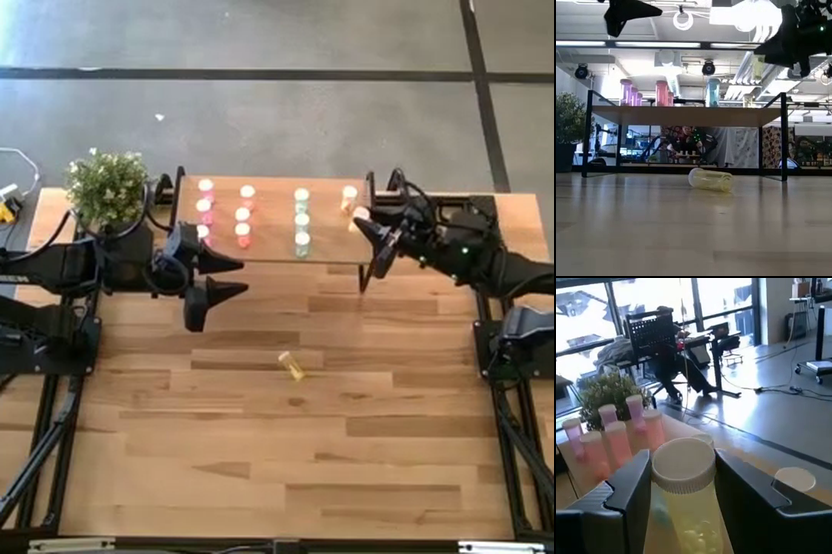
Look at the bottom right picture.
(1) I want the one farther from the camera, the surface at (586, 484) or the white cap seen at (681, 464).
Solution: the surface at (586, 484)
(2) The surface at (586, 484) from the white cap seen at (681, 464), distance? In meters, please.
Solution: 0.257 meters
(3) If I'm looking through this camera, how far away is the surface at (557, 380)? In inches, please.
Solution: 37.7 inches
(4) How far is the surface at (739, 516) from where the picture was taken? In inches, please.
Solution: 3.2 inches
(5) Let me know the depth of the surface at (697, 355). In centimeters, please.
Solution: 344.9 centimeters
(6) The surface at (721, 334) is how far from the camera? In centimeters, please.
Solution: 283.5 centimeters
